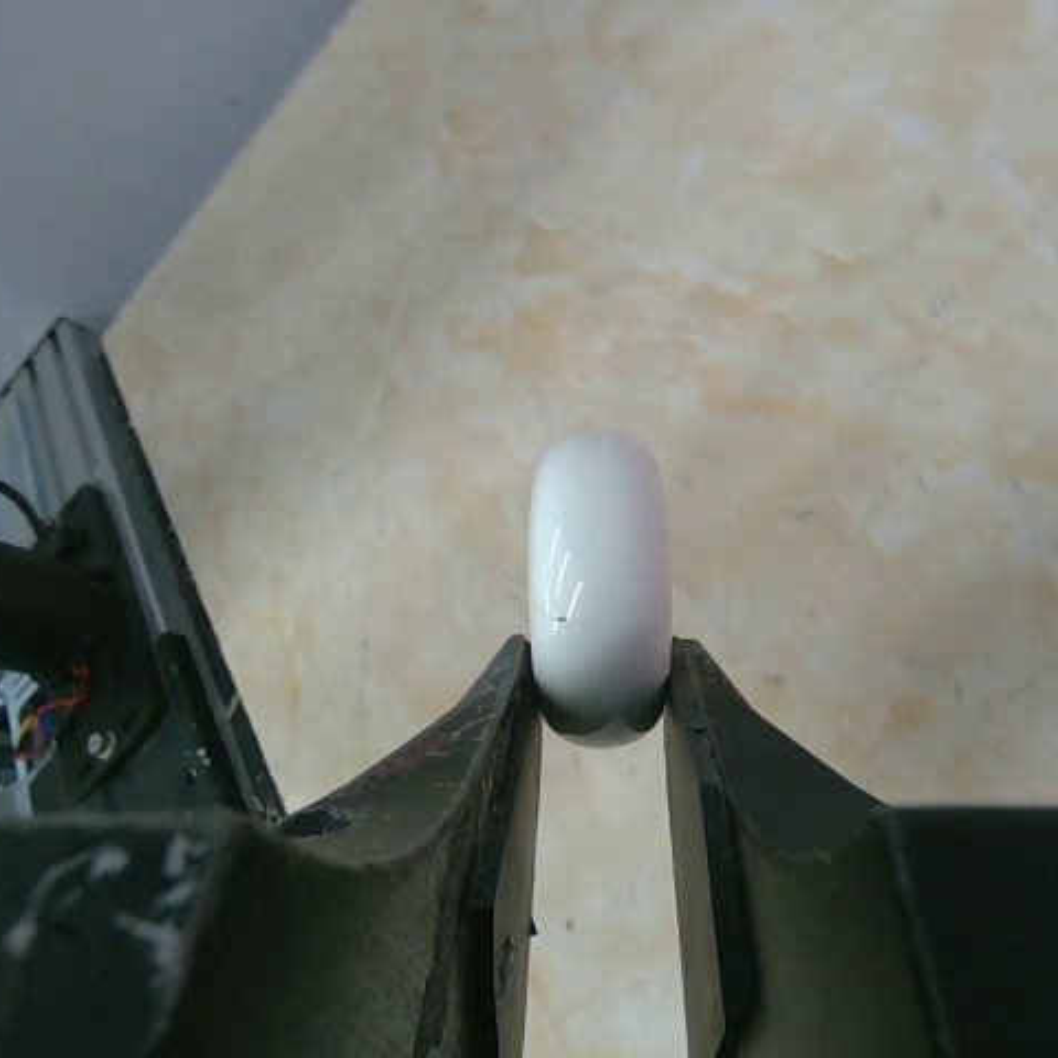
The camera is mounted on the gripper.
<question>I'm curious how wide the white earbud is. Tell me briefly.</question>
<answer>The width of the white earbud is 0.8 inches.</answer>
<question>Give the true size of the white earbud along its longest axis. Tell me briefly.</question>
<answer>In real life, the white earbud is about 1.8 inches long.</answer>
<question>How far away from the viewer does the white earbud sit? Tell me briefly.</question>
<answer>In camera coordinates, the white earbud has a depth of 4.7 inches.</answer>
